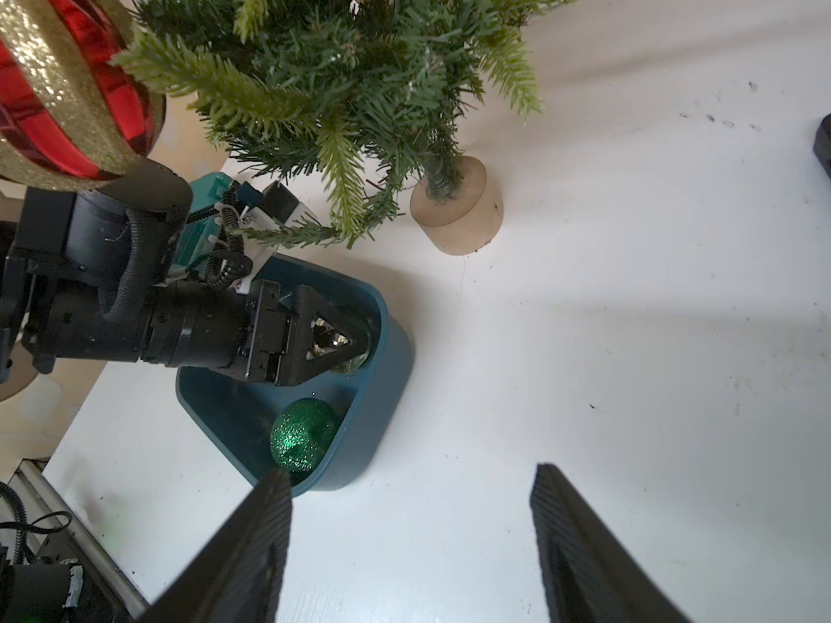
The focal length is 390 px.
Q1. How much do the fingers need to go left or right to get in line with the green ball?
A1. Best guess: 3.2 inches to the left.

Q2. Going 10 inches along the direction the fingers point: short of the green ball still? (Y/N)
A2. N

